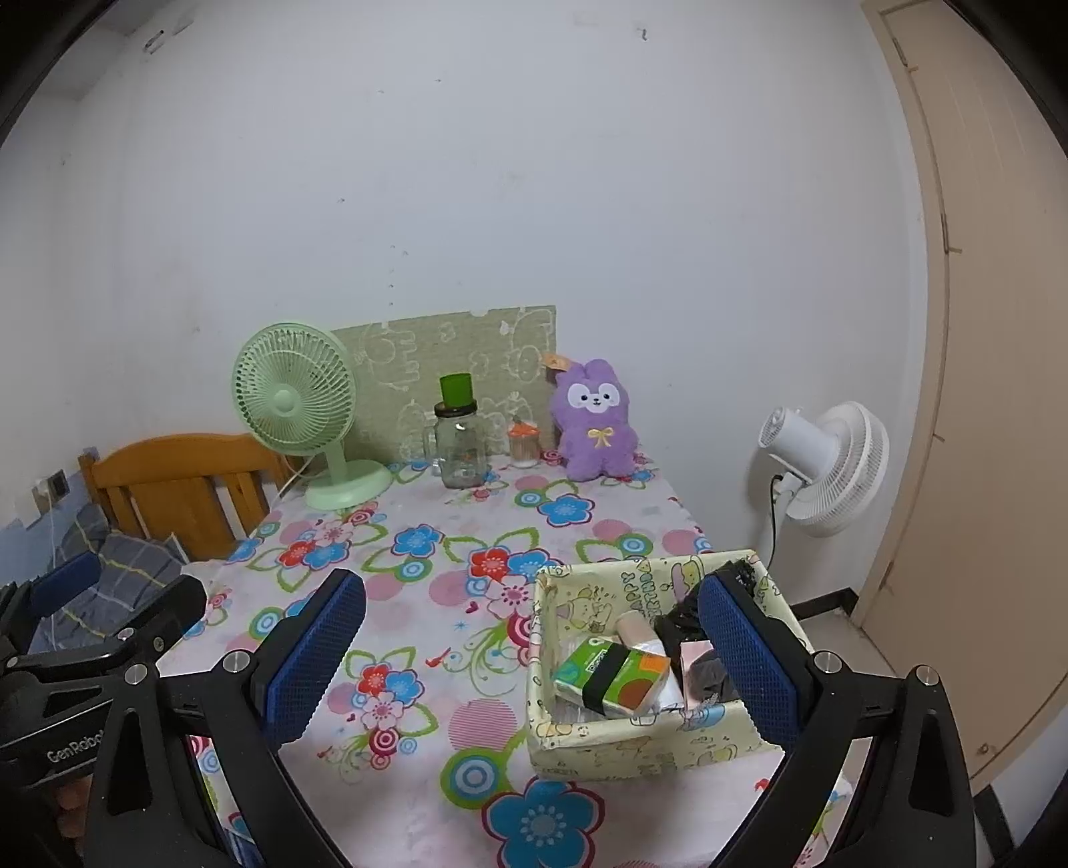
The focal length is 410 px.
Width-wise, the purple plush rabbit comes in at 0.120 m.
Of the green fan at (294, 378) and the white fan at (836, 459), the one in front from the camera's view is the green fan.
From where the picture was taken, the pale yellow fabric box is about 0.339 m away.
